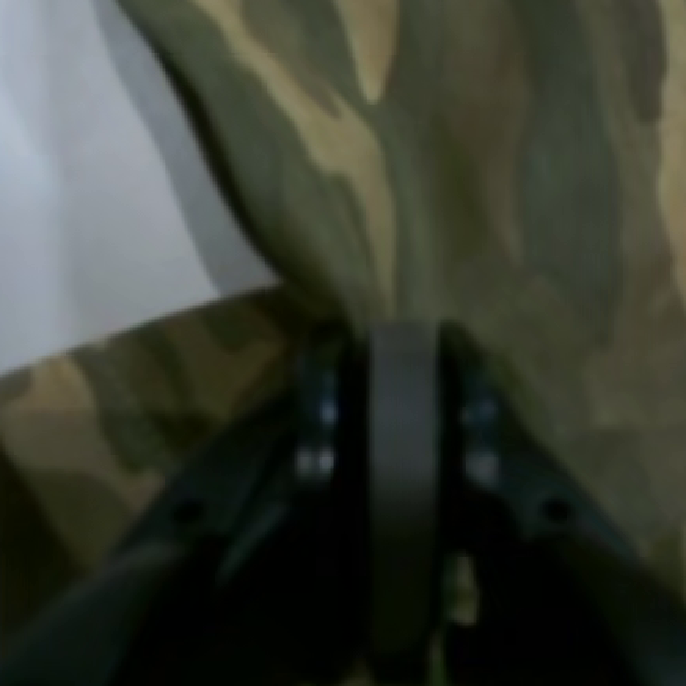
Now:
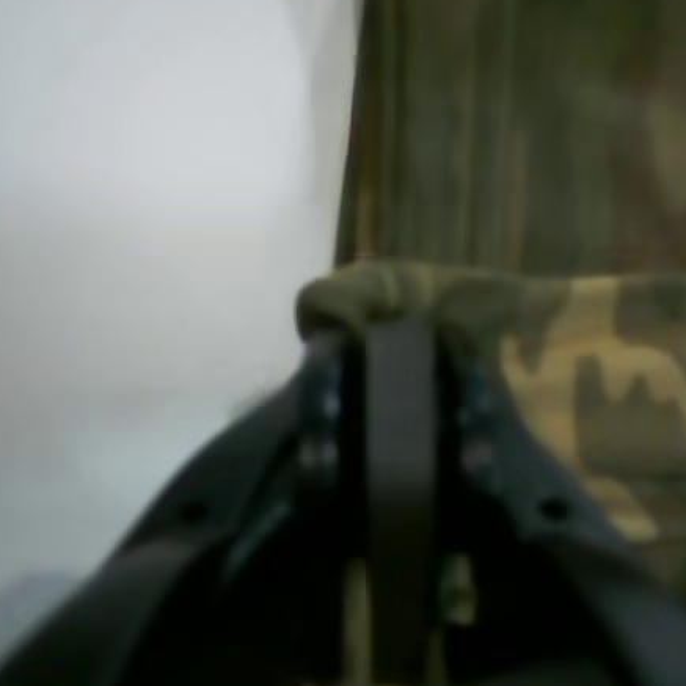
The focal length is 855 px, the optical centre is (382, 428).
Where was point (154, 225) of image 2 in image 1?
out of view
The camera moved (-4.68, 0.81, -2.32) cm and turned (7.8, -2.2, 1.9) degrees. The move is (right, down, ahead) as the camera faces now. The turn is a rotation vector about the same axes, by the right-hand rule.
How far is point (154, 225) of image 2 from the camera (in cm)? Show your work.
Match in image 1: out of view, so can't triangulate
Depth ~ 16.6 cm
